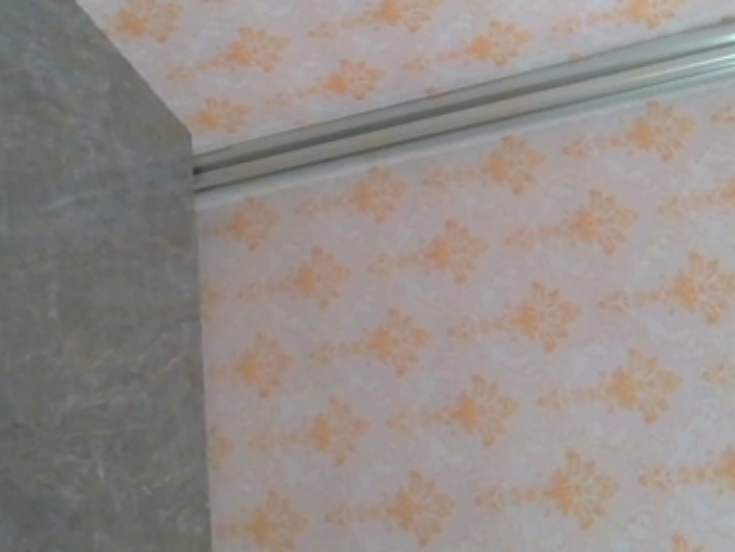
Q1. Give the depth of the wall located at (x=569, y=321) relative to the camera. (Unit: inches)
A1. 27.0in

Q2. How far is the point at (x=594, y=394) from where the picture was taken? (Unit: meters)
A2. 0.661m

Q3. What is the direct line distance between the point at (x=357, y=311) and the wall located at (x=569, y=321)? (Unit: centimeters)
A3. 17.9cm

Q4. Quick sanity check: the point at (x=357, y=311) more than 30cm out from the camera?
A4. yes

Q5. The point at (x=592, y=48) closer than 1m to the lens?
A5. yes

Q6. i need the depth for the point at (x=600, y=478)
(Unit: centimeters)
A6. 63.9cm

